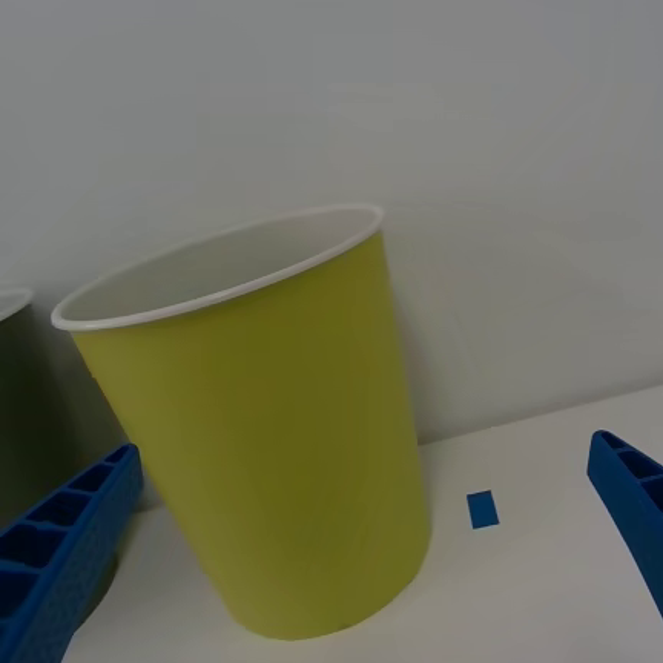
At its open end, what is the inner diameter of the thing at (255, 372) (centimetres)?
19 cm.

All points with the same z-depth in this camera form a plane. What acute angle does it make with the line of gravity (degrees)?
20°.

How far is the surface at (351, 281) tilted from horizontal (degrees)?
81°.

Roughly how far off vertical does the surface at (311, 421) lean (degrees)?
7°.

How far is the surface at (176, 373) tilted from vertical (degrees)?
9°.

